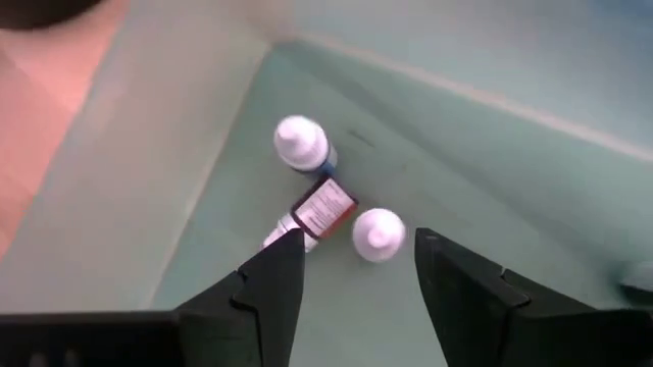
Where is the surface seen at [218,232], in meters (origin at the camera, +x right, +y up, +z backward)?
(-0.052, -0.023, -0.156)

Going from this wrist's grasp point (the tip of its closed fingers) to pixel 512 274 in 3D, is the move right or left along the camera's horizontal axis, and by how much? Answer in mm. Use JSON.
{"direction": "right", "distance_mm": 29}

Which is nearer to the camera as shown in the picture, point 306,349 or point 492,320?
point 492,320

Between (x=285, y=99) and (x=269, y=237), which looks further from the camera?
(x=285, y=99)

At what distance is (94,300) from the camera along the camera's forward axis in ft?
0.53

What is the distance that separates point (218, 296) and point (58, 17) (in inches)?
8.01

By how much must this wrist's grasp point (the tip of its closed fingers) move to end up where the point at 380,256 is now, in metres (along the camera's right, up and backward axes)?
(0.007, -0.006, -0.005)

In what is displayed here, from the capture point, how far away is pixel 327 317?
0.14 m

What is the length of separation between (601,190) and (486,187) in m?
0.05

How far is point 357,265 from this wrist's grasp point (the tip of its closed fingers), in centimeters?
4.0

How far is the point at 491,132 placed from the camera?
0.472 feet

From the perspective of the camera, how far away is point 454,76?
0.15 m

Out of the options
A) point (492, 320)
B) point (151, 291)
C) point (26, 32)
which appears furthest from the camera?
point (26, 32)

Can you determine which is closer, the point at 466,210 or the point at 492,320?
the point at 492,320

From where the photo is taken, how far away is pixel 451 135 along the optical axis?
0.479 ft

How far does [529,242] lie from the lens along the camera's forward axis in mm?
137

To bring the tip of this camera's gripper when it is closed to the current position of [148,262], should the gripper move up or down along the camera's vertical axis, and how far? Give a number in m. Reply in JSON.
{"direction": "down", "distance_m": 0.019}

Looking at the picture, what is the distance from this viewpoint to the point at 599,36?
141 mm

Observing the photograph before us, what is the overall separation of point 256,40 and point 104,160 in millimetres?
100

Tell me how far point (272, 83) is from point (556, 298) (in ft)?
0.46

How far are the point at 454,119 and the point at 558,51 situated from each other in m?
0.05

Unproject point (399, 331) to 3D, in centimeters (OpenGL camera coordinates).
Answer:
(3.0, -6.3, -14.0)

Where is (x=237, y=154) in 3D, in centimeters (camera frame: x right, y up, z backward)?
(-4.4, 1.5, -15.9)

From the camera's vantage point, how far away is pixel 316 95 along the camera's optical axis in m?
0.16

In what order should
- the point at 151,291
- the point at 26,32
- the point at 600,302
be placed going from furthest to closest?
the point at 26,32 → the point at 151,291 → the point at 600,302

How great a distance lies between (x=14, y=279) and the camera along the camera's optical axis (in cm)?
16.8

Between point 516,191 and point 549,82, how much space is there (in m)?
0.05
